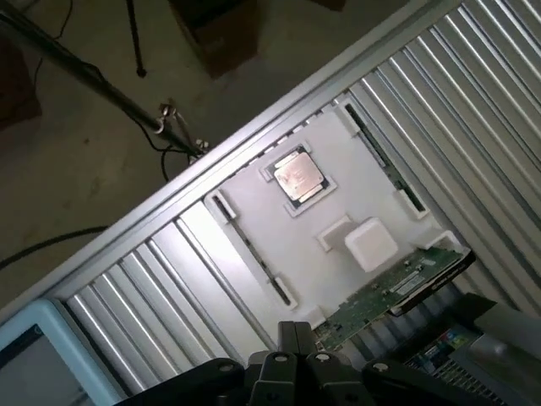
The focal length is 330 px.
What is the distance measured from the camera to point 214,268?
37.1 cm

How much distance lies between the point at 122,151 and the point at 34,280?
59.0cm

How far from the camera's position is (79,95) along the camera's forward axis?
1.288 metres

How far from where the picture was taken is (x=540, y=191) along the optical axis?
0.366 meters

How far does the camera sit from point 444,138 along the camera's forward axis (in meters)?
0.371

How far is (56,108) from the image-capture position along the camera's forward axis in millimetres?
1290

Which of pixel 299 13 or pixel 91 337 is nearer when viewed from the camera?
pixel 91 337

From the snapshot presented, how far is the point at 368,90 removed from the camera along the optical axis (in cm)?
37.7

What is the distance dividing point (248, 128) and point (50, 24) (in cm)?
141.8

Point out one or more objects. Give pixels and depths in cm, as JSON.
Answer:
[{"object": "processor chip", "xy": [298, 176], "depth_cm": 35.0}, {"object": "white tray", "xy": [359, 190], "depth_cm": 36.1}]

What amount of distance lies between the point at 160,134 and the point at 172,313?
32.5 centimetres

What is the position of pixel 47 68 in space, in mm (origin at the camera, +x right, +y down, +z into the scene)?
(-877, -545, 1300)

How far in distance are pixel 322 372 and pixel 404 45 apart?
387mm

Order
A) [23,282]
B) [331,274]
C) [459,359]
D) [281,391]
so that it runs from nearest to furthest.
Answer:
[281,391] < [459,359] < [331,274] < [23,282]

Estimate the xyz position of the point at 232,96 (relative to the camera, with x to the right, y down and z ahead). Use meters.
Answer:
(-0.143, -0.420, 1.256)

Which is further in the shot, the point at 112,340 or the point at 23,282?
the point at 23,282

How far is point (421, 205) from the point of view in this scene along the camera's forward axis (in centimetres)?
33.4

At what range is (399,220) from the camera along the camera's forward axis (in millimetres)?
359
